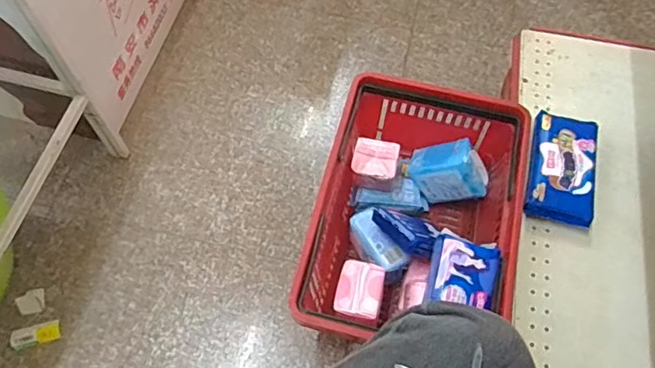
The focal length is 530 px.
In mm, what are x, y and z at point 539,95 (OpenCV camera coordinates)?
(358, -150, 901)

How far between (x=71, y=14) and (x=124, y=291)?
46.1 centimetres

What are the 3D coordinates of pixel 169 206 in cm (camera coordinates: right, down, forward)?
(-29.5, 4.3, 99.7)

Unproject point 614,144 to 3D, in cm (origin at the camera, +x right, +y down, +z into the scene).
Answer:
(46.1, -6.3, 85.9)

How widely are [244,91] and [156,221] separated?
32.0cm

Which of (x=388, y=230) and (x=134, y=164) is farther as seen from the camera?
(x=134, y=164)

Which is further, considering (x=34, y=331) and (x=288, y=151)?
(x=288, y=151)

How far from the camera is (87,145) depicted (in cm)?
104.6

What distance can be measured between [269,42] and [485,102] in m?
0.52

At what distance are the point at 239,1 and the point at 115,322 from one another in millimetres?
738

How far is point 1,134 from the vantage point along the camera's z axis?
3.434 feet

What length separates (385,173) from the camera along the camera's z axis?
875 mm

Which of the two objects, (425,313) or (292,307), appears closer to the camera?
(425,313)

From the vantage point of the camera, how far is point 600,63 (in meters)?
0.93

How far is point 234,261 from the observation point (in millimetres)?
957

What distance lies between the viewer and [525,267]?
768 millimetres

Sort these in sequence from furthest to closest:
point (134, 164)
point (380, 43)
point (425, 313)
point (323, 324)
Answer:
point (380, 43)
point (134, 164)
point (323, 324)
point (425, 313)

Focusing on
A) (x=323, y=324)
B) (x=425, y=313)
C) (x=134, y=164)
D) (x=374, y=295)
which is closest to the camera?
(x=425, y=313)

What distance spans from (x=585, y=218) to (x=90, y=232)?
83.4 centimetres

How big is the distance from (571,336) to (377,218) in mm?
324

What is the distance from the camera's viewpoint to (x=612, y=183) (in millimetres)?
826

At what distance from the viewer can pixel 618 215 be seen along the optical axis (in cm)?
79.9

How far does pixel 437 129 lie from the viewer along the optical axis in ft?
3.02
